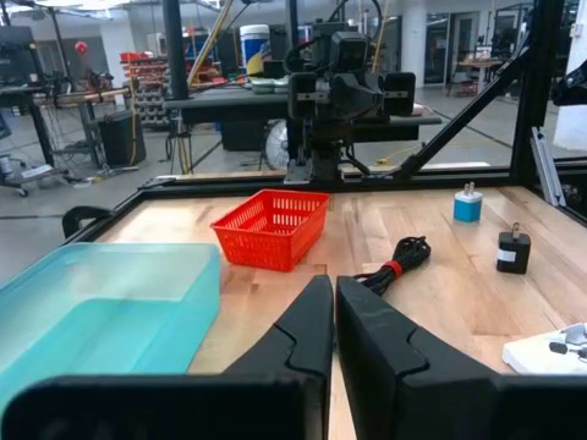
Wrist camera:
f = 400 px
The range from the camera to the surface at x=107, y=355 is 16 inches.
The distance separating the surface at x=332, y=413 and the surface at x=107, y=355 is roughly 10 inches.
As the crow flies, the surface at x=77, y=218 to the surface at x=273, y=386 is 31 inches.
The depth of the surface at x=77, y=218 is 28 inches.
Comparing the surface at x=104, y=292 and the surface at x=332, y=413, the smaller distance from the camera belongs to the surface at x=332, y=413.
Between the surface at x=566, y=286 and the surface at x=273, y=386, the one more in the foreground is the surface at x=273, y=386.
